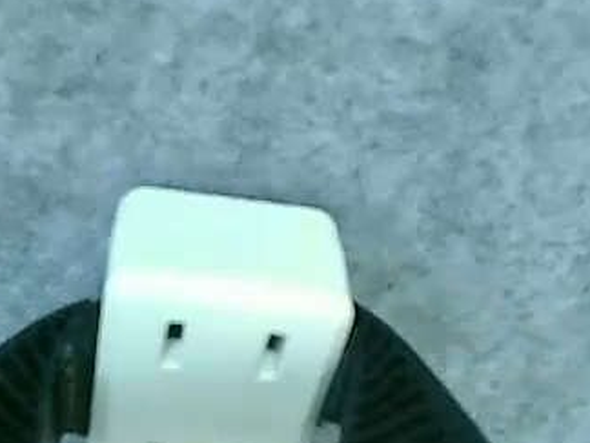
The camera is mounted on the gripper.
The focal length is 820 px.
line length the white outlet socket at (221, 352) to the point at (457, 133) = 5.1 cm
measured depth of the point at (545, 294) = 15.0 cm
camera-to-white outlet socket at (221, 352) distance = 11.3 cm
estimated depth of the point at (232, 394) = 11.8 cm
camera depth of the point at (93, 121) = 12.5 cm
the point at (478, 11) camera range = 12.2 cm
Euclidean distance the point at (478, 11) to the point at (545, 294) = 5.4 cm
